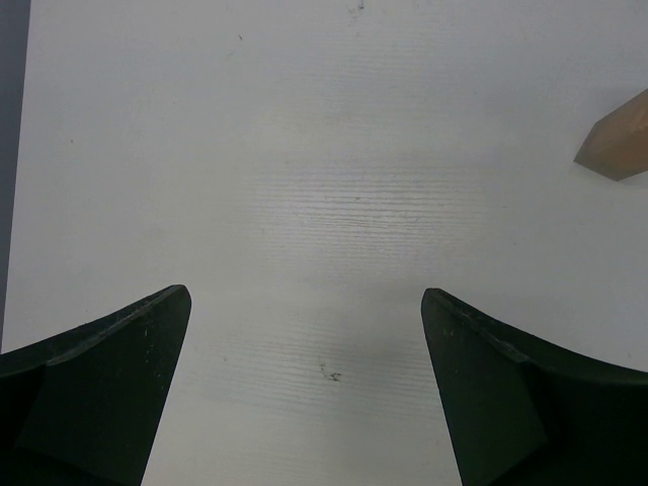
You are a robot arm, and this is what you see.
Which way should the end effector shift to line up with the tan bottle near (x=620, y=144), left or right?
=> right
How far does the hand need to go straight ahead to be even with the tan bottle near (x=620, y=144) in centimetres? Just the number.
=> 10.6
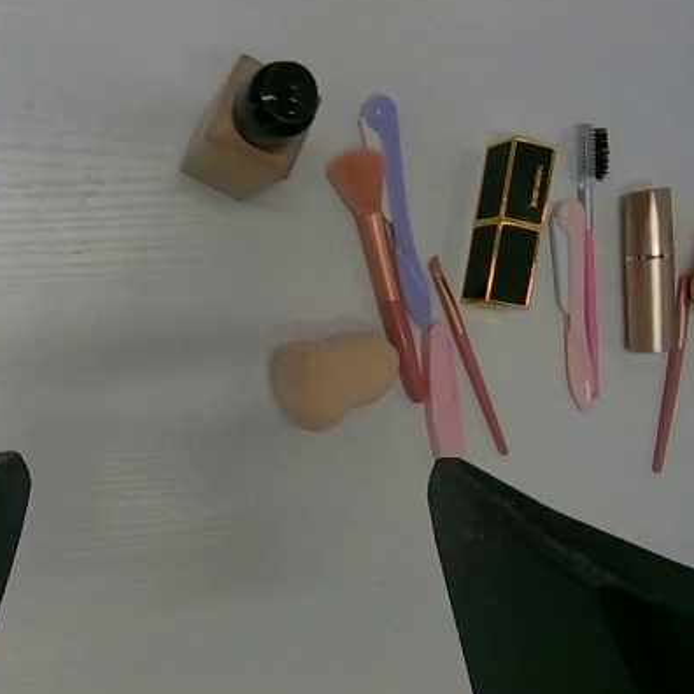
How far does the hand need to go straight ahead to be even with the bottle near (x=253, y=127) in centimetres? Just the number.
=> 11.2
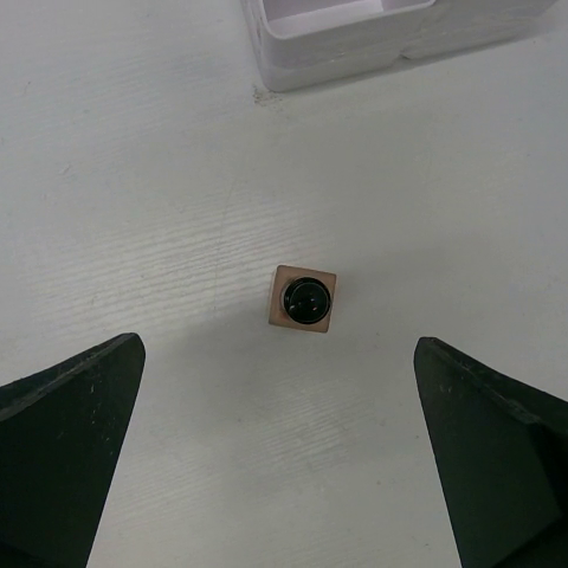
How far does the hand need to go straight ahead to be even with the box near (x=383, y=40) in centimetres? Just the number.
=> 19.7
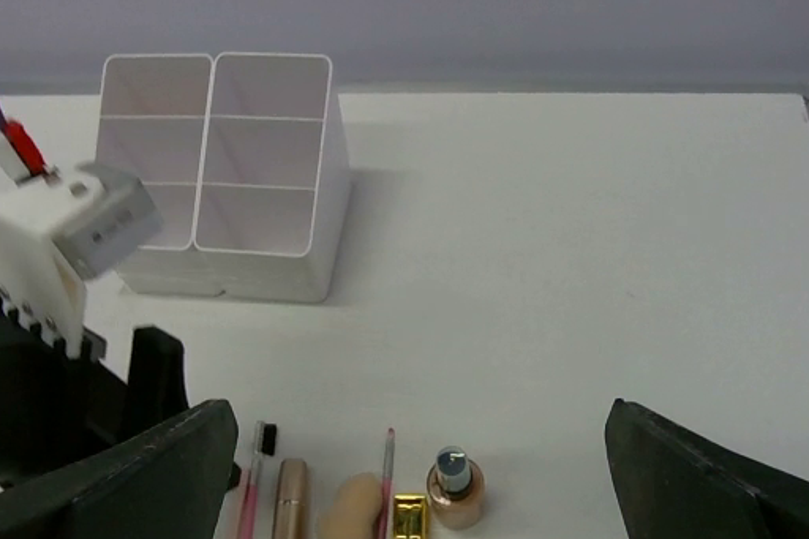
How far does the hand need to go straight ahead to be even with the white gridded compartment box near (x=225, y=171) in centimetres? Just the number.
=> 34.9
